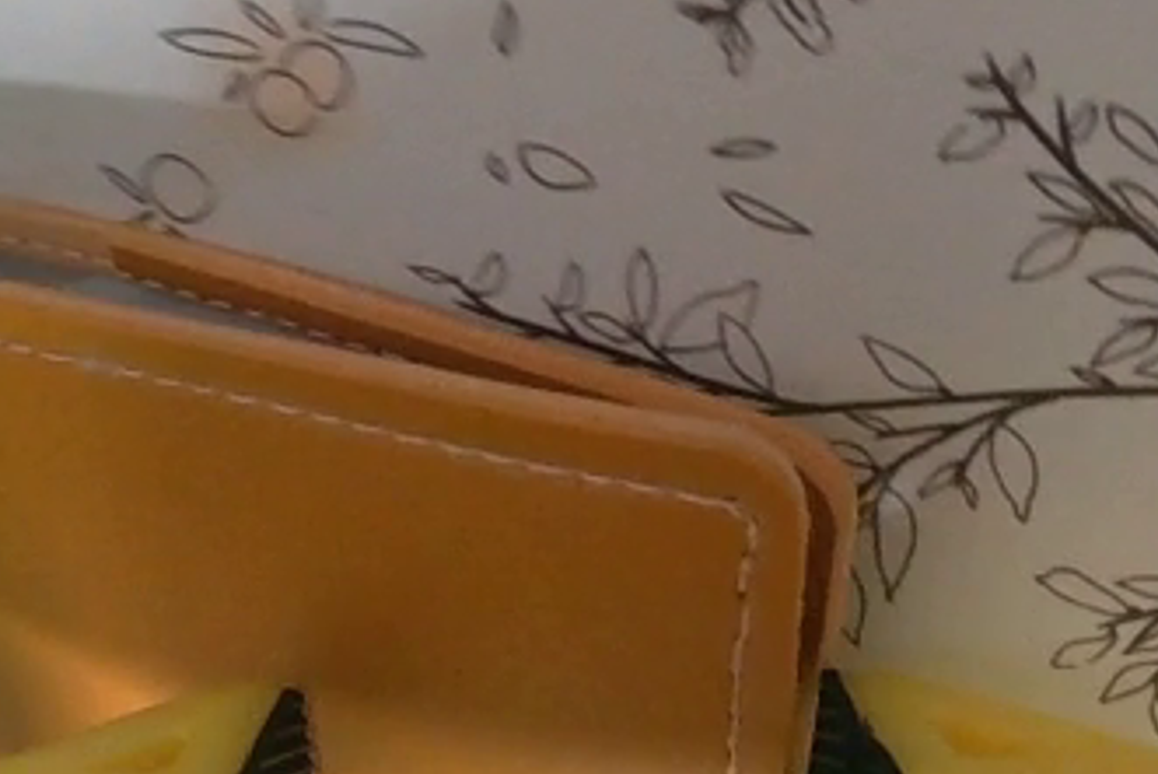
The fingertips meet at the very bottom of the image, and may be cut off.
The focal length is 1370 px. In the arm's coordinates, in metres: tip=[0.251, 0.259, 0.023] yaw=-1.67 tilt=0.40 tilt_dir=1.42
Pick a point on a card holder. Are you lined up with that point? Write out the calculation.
Card holder: at (537, 572)
Going straight down, the gripper lands at: (559, 740)
Error right in the picture ≈ -0.001 m
Error up in the picture ≈ 0.016 m
Picture right, in the arm's axes = (cos(yaw), sin(yaw)) = (cos(-1.67), sin(-1.67)) = (-0.099, -0.995)
Picture up, in the arm's axes = (-sin(yaw), cos(yaw)) = (0.995, -0.099)
Move = error right × picture right + error up × picture up = -0.001 × (-0.099, -0.995) + 0.016 × (0.995, -0.099) = (0.016, -0.001) m
Target = tip + move = (0.251, 0.259) + (0.016, -0.001) = (0.267, 0.258) m
Distance to move = √(0.016² + (-0.001)²) = 0.016 m
Lined up (within 0.02 m)? 0.016 < 0.02, so yes
